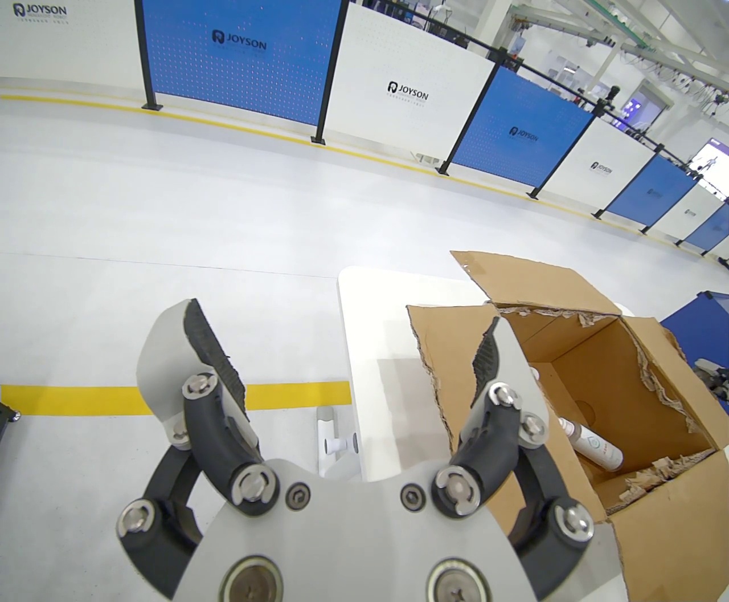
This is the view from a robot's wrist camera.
- camera to the spot at pixel (637, 159) distance pls
Roughly is fine.
- 294cm
- What's the 3D distance the spot at pixel (133, 108) to the spot at pixel (578, 127)? Roughly is fine.
- 422cm
- Please identify which of the spot at pixel (631, 170) and the spot at pixel (110, 115) is nearest the camera.
- The spot at pixel (110, 115)
- closer to camera: the spot at pixel (578, 127) or the spot at pixel (133, 108)?
- The spot at pixel (133, 108)
- Estimate the camera's range to the spot at pixel (609, 168). Roughly is fine.
- 301cm
- Camera-to-spot at pixel (444, 190) range? Roughly is fine.
- 274cm
